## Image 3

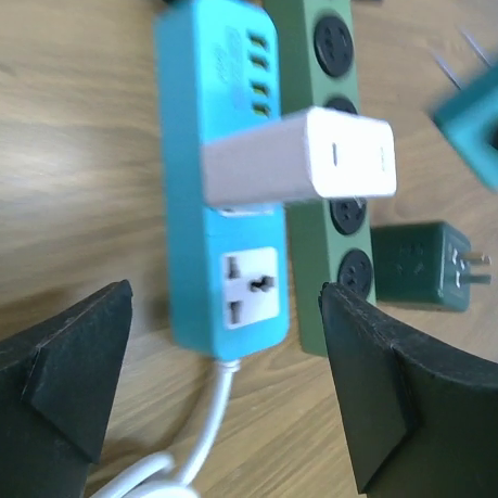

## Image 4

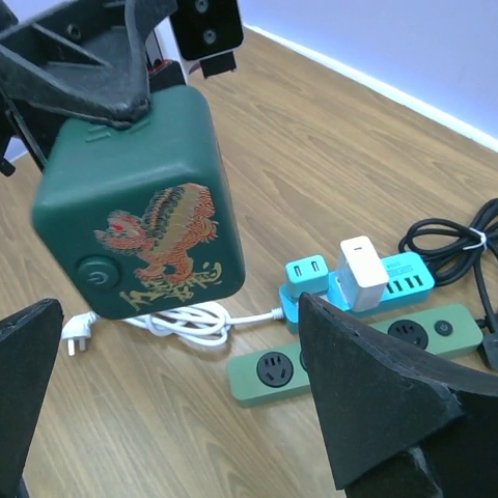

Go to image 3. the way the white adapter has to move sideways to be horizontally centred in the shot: left.
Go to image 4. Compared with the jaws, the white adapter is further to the right in the image.
